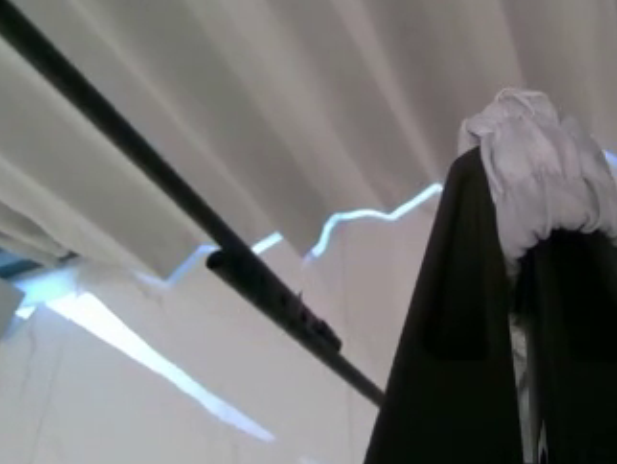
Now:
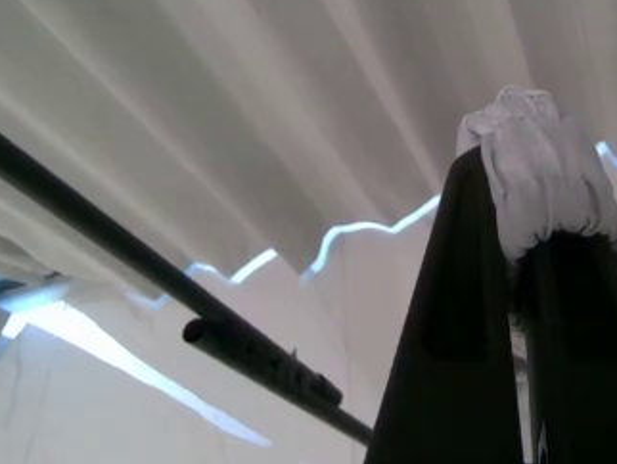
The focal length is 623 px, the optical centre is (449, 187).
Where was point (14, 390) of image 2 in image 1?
[28, 364]
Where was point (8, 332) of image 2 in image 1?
[22, 312]
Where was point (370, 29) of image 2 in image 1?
[373, 20]
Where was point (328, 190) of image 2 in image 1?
[330, 177]
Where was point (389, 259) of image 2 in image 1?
[388, 247]
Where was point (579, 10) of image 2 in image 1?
[564, 7]
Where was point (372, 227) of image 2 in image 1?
[372, 214]
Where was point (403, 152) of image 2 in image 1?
[401, 140]
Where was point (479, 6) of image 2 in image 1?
[473, 1]
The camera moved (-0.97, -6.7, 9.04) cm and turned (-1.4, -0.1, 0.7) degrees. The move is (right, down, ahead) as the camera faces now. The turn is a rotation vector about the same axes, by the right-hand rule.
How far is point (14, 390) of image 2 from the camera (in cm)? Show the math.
In image 1: (28, 364)
Lens distortion: small
Without the rotation = (28, 364) rotated by (1.4, 0.1, -0.7) degrees = (34, 353)
Disparity in y = 353 - 390 = -37 px
Pixels from centre = 353 - 187 = 166 px
Depth = (focal length * move down - pixels from centre * move ahead) / disparity = (623 * (-6.7) - 166 * 9.04) / (-37) = (-4174.1 - 1500.64) / (-37) = -5674.74 / (-37) = 153.4 cm
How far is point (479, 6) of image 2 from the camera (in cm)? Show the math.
In image 1: (473, 1)
Lens distortion: small
Without the rotation = (473, 1) rotated by (1.4, 0.1, -0.7) degrees = (472, -16)
Disparity in y = -16 - 6 = -22 px
Pixels from centre = -16 - 187 = -203 px
Depth = (focal length * move down - pixels from centre * move ahead) / disparity = (623 * (-6.7) - (-203) * 9.04) / (-22) = (-4174.1 - (-1835.12)) / (-22) = -2338.98 / (-22) = 106.3 cm
